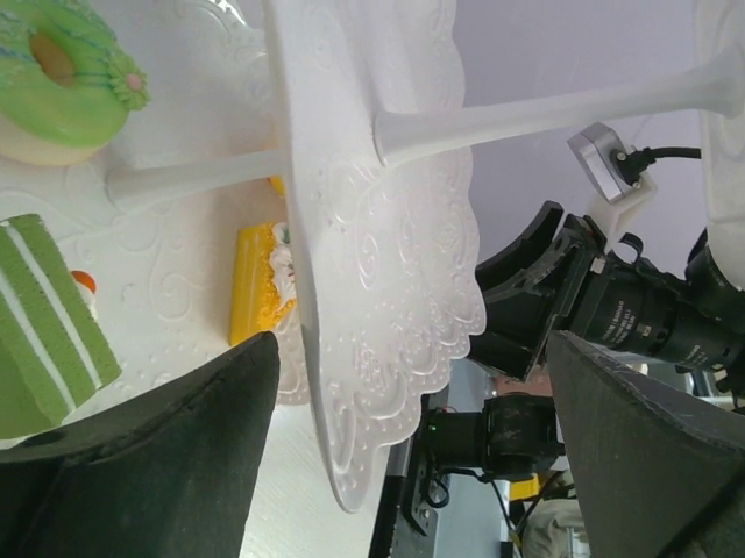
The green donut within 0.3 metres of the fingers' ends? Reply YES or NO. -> YES
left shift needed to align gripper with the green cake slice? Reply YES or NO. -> YES
